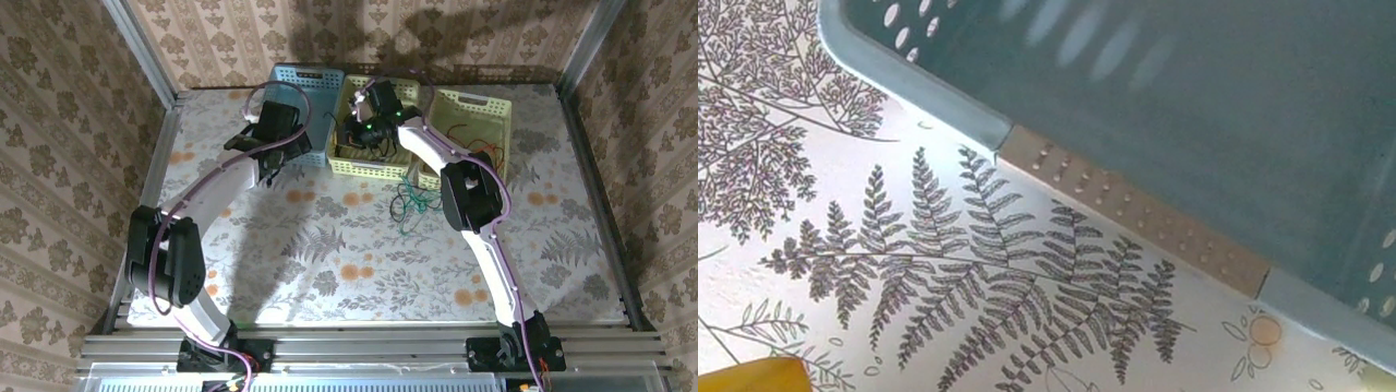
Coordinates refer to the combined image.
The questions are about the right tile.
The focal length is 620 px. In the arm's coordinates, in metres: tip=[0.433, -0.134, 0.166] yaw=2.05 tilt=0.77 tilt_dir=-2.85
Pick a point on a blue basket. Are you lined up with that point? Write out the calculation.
Blue basket: pixel (1135, 212)
Where the gripper would land if lowered vertically: (1048, 366)
Error right in the image ≈ 0.016 m
Error up in the image ≈ 0.040 m
Image right, in the arm's axes = (cos(yaw), sin(yaw)) = (cos(2.05), sin(2.05)) = (-0.461, 0.887)
Image up, in the arm's axes = (-sin(yaw), cos(yaw)) = (-0.887, -0.461)
Move = error right × image right + error up × image up = 0.016 × (-0.461, 0.887) + 0.040 × (-0.887, -0.461) = (-0.043, -0.004) m
Goal = tip + move = (0.433, -0.134) + (-0.043, -0.004) = (0.390, -0.138) m
Length of the move = √((-0.043)² + (-0.004)²) = 0.043 m
Lined up (within 0.02 m)? 0.043 ≥ 0.02, so no
